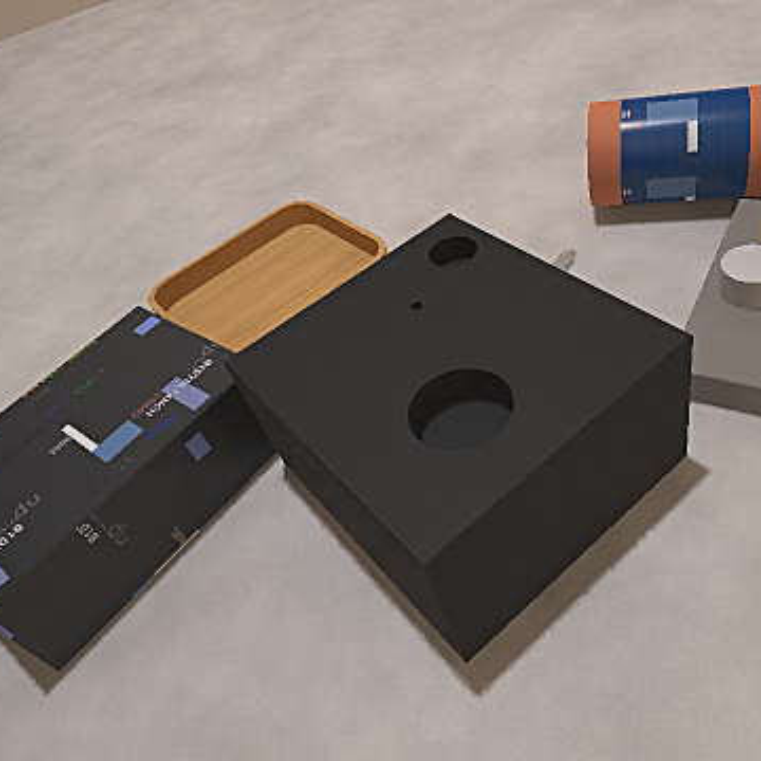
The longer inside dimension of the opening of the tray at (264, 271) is 4 inches.
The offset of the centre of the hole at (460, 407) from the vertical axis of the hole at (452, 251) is 3 inches.
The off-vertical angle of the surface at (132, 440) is 90 deg.
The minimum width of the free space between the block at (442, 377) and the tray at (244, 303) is 2 inches.
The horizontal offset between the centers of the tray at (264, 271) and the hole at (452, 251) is 5 inches.
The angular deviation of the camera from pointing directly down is 47 deg.
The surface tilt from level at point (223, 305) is 0 deg.
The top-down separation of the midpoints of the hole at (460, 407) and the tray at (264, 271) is 7 inches.
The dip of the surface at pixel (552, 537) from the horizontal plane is 90 deg.
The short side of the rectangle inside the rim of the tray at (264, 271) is 3 inches.
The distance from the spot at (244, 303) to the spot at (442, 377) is 7 inches.
